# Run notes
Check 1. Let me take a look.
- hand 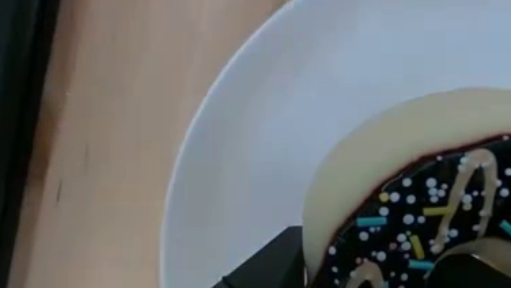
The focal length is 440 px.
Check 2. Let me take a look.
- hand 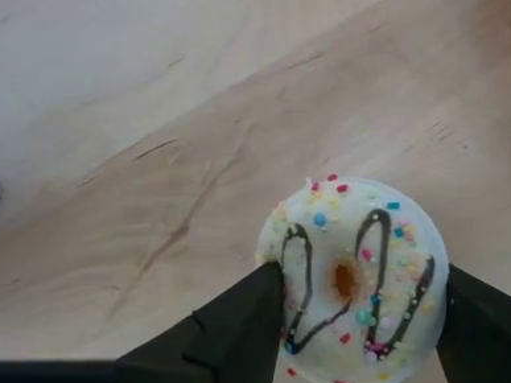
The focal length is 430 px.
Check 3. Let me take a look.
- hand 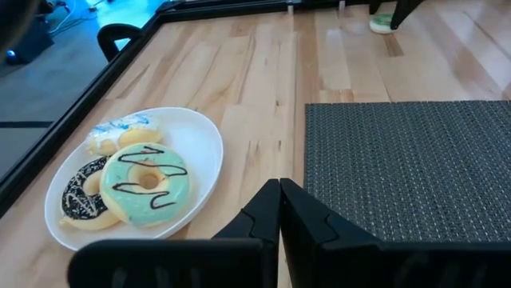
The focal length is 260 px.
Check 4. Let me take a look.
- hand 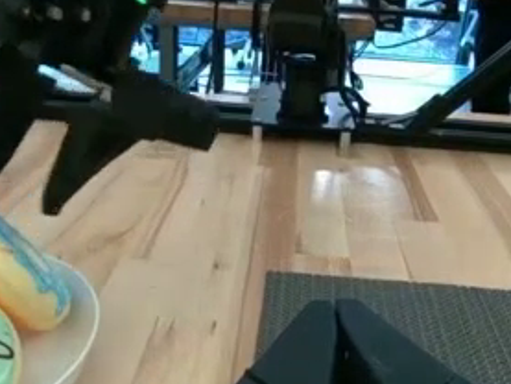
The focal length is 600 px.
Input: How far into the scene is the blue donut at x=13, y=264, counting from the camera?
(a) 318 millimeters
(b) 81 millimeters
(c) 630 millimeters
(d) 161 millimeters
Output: (a)
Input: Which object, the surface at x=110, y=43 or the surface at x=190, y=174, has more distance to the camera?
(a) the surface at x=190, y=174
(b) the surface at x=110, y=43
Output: (a)
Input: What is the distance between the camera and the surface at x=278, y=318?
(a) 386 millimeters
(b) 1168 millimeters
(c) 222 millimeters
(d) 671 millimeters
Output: (a)
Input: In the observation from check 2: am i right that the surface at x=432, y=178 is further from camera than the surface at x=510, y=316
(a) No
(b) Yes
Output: (b)
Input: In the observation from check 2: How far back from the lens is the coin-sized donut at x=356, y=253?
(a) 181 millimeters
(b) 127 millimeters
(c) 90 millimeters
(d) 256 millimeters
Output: (c)
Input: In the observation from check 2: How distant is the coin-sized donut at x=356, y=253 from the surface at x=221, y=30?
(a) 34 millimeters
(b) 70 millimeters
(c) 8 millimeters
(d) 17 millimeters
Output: (b)
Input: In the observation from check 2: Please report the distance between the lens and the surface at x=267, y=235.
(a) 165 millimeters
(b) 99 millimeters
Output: (b)
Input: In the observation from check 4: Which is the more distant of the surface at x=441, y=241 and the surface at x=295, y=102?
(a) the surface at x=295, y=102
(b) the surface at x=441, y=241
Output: (a)
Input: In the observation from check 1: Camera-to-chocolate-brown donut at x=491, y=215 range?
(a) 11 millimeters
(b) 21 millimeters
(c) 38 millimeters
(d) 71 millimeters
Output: (d)
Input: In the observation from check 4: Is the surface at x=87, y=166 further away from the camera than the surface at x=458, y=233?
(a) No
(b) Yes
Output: (a)
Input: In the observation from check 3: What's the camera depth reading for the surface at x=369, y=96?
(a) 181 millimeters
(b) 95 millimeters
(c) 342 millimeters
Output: (c)
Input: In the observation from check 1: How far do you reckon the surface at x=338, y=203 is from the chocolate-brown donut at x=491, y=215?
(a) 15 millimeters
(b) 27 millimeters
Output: (b)
